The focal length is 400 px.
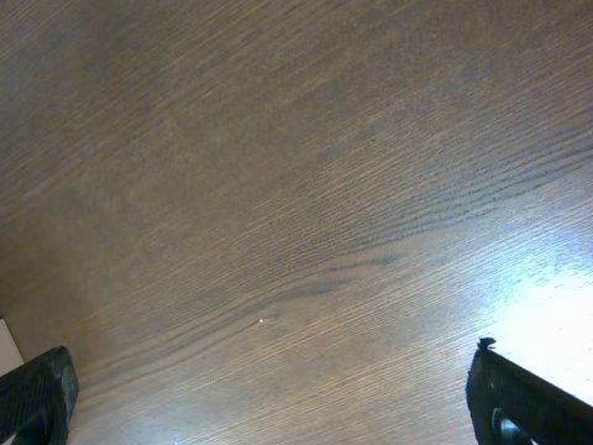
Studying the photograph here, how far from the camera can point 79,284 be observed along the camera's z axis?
321mm

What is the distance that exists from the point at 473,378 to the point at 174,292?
10.24 inches

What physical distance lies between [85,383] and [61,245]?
0.125 meters

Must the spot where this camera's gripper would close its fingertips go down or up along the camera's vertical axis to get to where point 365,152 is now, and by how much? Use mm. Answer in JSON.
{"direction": "up", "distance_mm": 83}

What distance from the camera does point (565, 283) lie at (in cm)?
28.9

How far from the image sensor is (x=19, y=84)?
0.965 feet

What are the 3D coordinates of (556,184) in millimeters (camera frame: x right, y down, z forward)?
(174, -25, 277)

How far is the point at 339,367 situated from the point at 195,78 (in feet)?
0.798

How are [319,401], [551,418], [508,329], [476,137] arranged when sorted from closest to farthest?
[551,418] < [476,137] < [508,329] < [319,401]

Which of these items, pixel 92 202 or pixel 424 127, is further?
pixel 92 202

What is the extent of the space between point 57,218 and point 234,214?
0.482ft

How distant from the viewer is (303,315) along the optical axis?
31.0 centimetres

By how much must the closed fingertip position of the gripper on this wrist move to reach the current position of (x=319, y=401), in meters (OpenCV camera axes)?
(0.024, 0.109, 0.228)

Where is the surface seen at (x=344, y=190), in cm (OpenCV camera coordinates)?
(3.4, -2.3, 29.0)

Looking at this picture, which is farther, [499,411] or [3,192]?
[3,192]

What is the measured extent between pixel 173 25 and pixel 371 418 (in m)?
0.333

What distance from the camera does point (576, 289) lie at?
0.290 meters

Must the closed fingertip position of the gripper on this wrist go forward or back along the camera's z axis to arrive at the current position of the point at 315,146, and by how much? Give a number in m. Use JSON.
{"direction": "forward", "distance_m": 0.191}

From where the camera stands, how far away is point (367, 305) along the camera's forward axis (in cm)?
30.4

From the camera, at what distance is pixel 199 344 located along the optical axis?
0.322 m

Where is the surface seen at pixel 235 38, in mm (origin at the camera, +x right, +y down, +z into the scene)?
(-43, -128, 276)

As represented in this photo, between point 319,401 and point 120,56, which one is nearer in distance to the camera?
point 120,56

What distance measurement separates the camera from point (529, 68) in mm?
265

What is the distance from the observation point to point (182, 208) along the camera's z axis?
302 millimetres

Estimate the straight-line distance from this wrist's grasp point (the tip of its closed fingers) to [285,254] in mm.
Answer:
207

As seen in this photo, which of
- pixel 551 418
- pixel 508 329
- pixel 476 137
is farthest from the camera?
pixel 508 329
